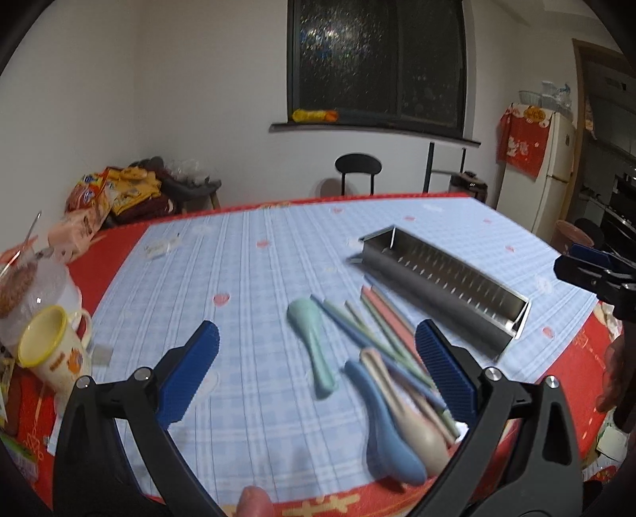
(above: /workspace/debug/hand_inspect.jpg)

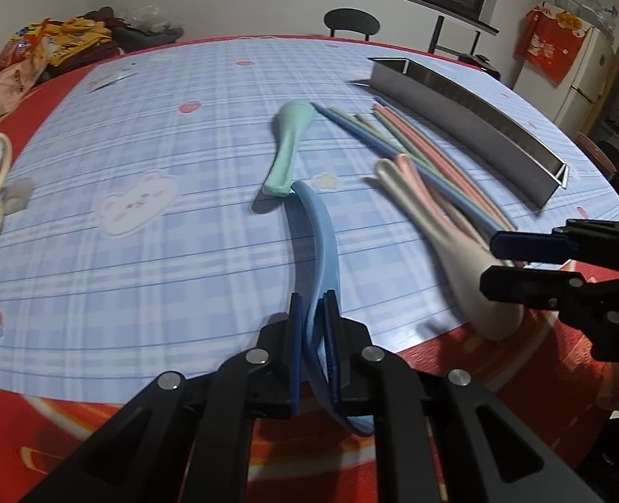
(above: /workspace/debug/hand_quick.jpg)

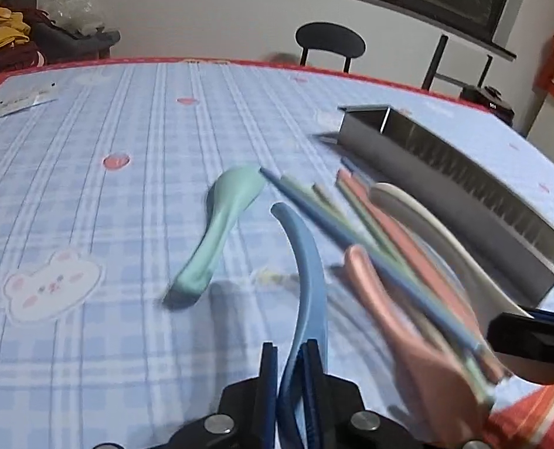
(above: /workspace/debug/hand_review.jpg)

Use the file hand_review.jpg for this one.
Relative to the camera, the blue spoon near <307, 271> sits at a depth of 0.141 m.
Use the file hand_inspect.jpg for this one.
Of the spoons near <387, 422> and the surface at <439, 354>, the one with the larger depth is the spoons near <387, 422>.
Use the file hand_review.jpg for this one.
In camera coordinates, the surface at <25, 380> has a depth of 0.136 m.
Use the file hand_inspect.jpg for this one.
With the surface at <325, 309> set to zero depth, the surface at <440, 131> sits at 1.183 m.
